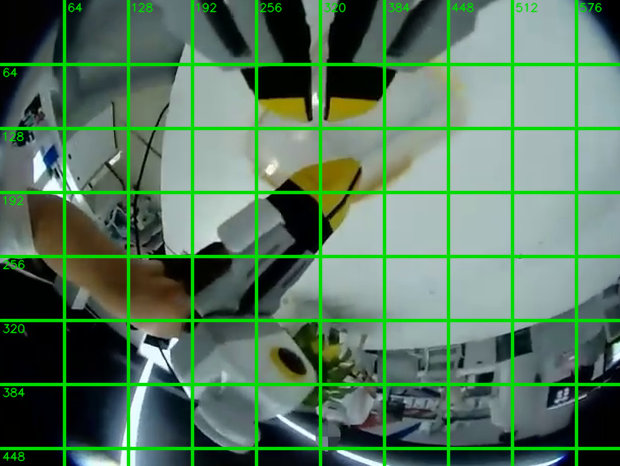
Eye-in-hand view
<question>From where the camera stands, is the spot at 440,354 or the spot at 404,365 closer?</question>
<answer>spot at 404,365</answer>
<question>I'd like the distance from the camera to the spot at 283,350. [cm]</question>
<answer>11.6</answer>
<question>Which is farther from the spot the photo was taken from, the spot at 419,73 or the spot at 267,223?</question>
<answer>spot at 419,73</answer>
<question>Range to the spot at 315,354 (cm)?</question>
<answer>50.5</answer>
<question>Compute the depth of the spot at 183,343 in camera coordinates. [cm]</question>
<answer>9.0</answer>
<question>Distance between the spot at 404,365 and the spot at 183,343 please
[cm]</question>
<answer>246.8</answer>
